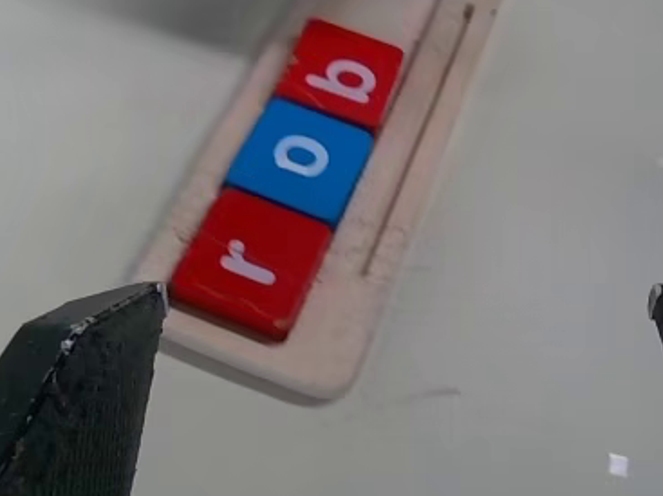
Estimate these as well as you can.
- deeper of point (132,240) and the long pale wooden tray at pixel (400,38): The long pale wooden tray at pixel (400,38)
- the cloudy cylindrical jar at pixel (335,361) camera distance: No cloudy cylindrical jar in view
